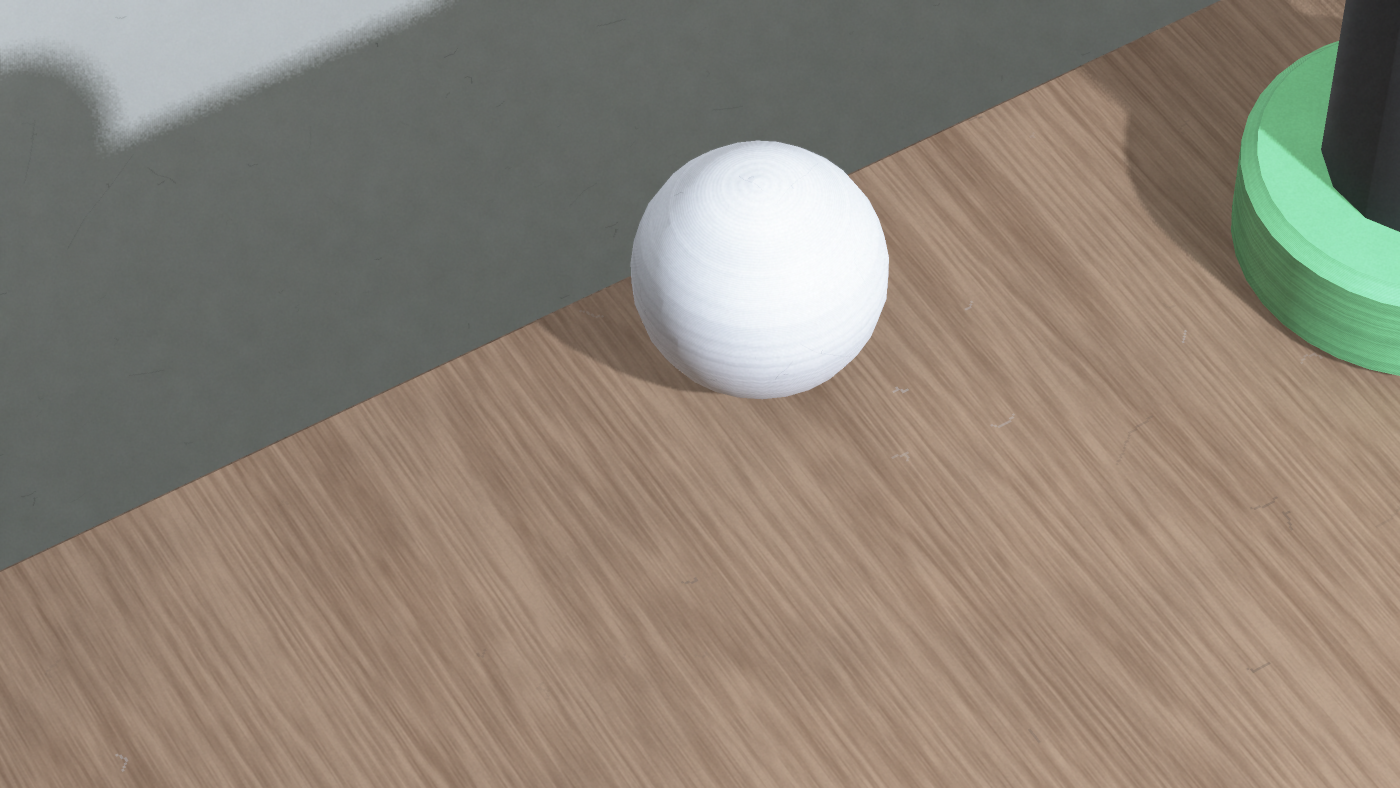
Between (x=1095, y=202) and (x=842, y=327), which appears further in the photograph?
(x=1095, y=202)

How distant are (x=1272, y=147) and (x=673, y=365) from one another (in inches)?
6.68

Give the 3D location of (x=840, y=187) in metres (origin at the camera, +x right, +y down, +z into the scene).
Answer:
(0.036, -0.052, 0.957)

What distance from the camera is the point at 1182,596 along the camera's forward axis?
0.95m

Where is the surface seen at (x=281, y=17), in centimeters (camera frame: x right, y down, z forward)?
(-15.3, -13.8, 137.8)

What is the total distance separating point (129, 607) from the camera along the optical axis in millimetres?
951

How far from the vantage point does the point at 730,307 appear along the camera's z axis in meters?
0.94

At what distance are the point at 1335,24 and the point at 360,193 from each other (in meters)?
0.51

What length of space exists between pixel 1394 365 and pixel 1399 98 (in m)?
0.08

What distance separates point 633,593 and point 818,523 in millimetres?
52

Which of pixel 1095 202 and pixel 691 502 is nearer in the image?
pixel 691 502

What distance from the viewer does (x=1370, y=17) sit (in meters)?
0.93

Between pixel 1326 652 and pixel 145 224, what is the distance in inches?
24.21

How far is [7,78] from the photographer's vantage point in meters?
1.32

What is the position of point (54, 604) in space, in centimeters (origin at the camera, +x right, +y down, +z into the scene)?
(-16.3, 5.3, 95.2)

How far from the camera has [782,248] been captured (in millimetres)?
941

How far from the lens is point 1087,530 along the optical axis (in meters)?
0.96

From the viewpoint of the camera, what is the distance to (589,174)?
154.0 centimetres

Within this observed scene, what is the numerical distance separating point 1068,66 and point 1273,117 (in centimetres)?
67.2

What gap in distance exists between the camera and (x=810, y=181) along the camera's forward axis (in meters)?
0.95
